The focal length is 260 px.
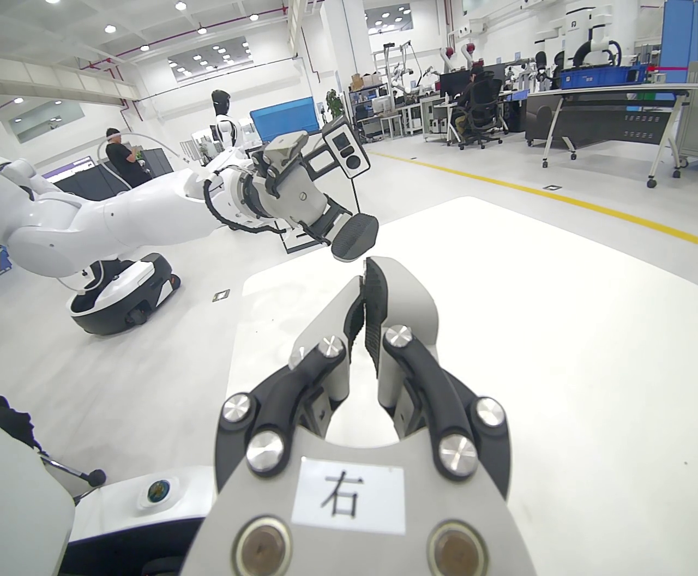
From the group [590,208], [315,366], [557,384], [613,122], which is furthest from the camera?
[613,122]

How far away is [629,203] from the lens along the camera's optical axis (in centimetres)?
157.6

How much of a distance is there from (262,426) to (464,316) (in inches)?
12.75

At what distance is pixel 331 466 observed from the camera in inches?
2.14

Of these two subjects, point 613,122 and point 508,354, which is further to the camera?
point 613,122

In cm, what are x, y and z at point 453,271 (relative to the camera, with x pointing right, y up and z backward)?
(15.7, 0.5, -42.7)

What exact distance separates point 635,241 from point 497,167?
1.70m

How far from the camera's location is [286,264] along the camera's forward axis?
0.63 meters

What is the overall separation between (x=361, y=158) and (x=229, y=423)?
0.32 meters

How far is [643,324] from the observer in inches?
10.24

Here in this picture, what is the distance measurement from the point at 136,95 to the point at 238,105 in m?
2.00

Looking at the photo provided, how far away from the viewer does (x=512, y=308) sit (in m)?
0.33

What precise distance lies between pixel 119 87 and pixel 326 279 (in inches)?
273.93

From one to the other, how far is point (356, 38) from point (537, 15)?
2845 millimetres

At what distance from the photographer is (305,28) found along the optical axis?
15.926ft

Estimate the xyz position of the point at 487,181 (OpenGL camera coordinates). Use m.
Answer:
(1.225, 0.866, -2.461)

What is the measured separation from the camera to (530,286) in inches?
13.96

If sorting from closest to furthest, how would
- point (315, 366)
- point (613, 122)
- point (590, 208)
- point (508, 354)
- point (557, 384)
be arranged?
point (315, 366) → point (557, 384) → point (508, 354) → point (590, 208) → point (613, 122)

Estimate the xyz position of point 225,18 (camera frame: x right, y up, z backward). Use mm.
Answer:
(-2545, 4871, -4638)

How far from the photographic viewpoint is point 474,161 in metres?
3.06

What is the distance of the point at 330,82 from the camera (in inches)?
209.43

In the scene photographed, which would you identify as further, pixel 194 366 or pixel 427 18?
pixel 427 18

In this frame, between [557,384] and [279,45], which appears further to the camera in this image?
[279,45]
